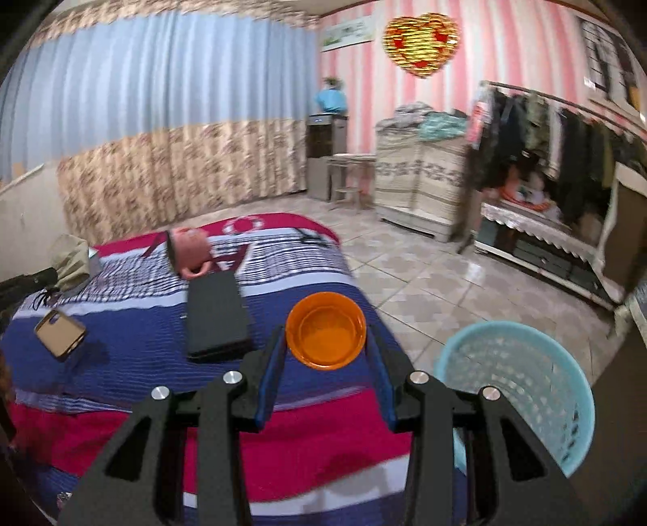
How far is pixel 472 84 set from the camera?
1.450m

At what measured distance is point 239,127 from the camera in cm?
223.8

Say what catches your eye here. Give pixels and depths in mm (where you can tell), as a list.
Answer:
- mask [71, 259]
- basket [522, 384]: 269 mm
- pink mug [188, 255]: 357 mm
- black case [216, 316]: 269 mm
- orange cap [326, 330]: 122 mm

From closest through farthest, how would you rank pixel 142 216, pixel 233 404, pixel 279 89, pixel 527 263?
pixel 233 404 < pixel 527 263 < pixel 142 216 < pixel 279 89

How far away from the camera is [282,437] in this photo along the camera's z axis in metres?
0.163

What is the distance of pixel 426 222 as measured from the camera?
1857 mm

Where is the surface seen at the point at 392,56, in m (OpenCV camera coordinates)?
(0.696, -2.161, 1.822)

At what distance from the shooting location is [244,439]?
0.157 meters

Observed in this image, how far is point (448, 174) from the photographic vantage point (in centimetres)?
159.2

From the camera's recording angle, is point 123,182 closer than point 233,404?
No

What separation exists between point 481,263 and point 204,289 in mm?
1779

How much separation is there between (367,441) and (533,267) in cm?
190.5

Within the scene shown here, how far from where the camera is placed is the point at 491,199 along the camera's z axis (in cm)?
160.4

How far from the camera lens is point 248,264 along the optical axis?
406 millimetres

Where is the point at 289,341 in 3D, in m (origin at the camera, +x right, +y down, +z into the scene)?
(-0.017, 0.035, 0.112)

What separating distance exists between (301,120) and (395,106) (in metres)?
1.157

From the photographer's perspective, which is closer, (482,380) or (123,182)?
(482,380)

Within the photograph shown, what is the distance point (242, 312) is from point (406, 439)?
219mm
